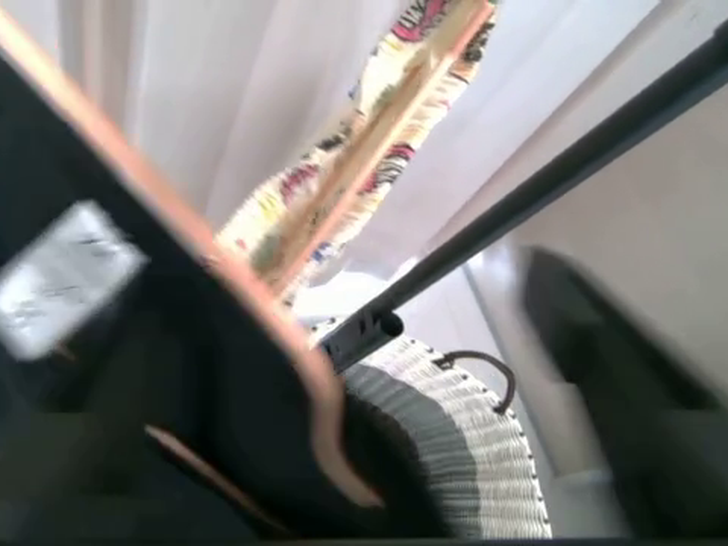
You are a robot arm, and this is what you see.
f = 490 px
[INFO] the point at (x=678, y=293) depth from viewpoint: 119.2 cm
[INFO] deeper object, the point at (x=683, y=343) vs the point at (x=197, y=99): the point at (x=683, y=343)
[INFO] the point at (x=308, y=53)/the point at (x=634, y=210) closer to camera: the point at (x=308, y=53)
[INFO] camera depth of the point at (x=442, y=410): 96.9 cm
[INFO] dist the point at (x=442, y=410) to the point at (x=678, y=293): 65.5 cm
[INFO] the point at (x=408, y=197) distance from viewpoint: 101.7 cm
